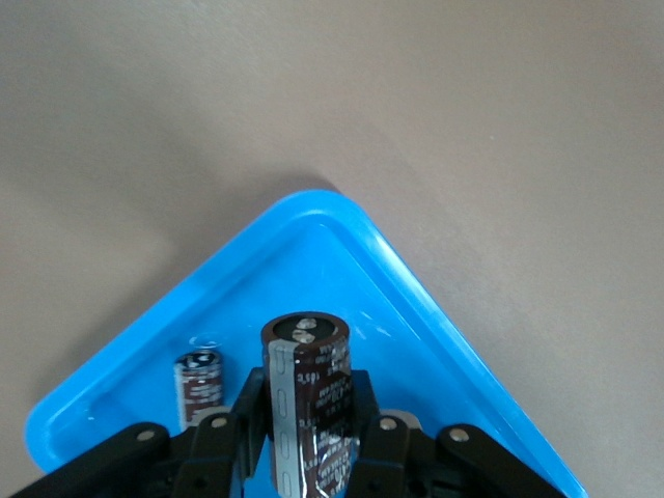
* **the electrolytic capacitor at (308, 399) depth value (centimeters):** 13
